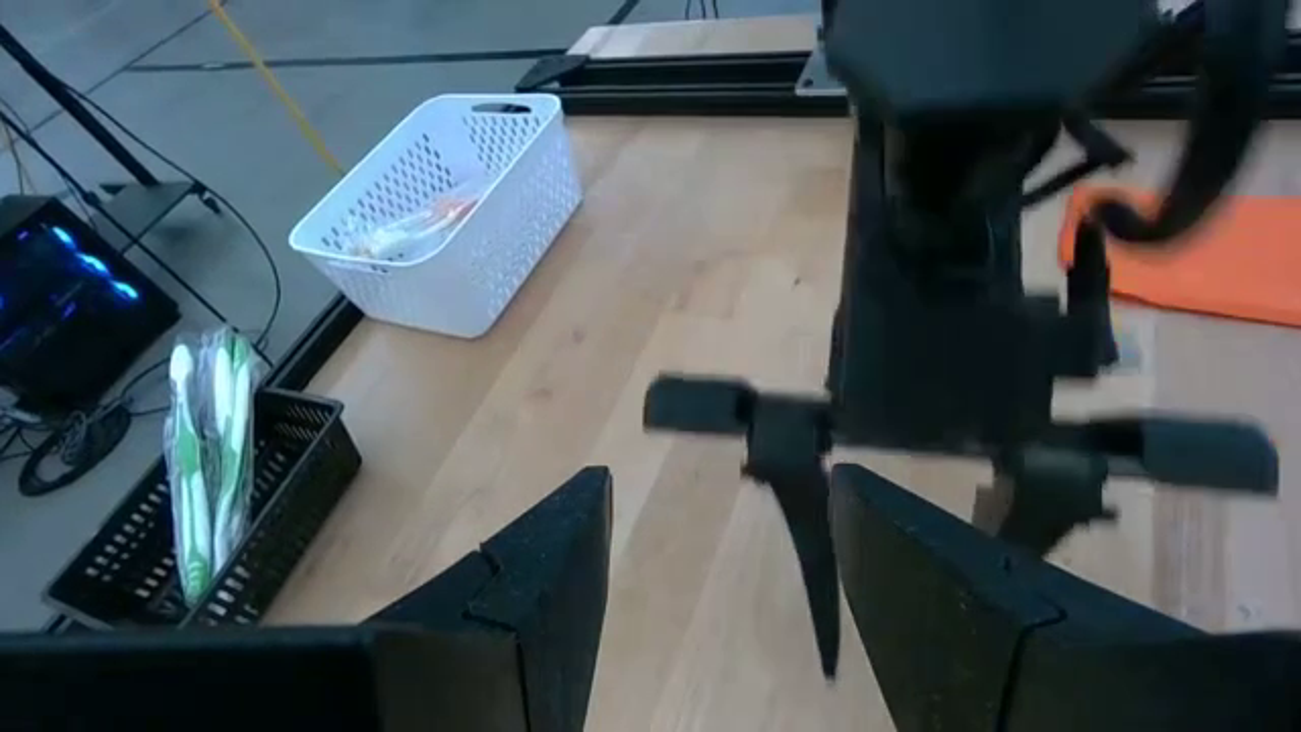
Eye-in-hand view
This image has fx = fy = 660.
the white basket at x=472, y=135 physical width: 21.2 cm
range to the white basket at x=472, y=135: 56.7 cm
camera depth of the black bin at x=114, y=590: 38.2 cm
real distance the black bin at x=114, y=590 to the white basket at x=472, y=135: 41.2 cm
